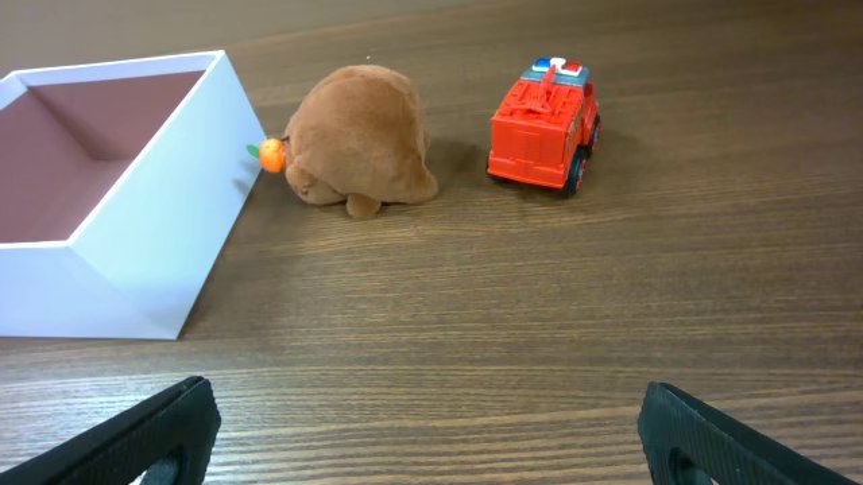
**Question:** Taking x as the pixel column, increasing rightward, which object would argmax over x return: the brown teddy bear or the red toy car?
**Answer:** the red toy car

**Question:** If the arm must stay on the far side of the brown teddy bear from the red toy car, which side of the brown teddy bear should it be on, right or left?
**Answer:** left

